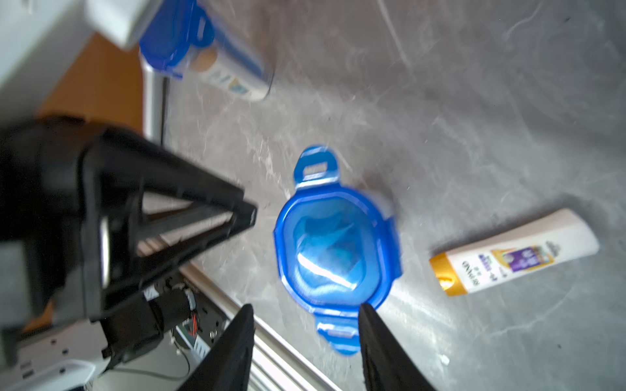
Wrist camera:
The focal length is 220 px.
[INFO] measured depth of the spot at pixel x=264, y=238: 35 cm
[INFO] lens-to-spot at pixel x=186, y=321 distance: 42 cm
[INFO] the spot at pixel x=269, y=375 z-depth: 35 cm
[INFO] estimated depth of the spot at pixel x=451, y=356: 24 cm
[INFO] the spot at pixel x=523, y=263 depth from viewpoint: 19 cm
[INFO] the spot at pixel x=267, y=44 vs the spot at pixel x=524, y=115 depth delta: 13 cm
[INFO] Distance (the spot at pixel x=186, y=321, the spot at pixel x=523, y=263): 51 cm
[INFO] the spot at pixel x=451, y=356 ↔ the spot at pixel x=264, y=238 distance: 27 cm
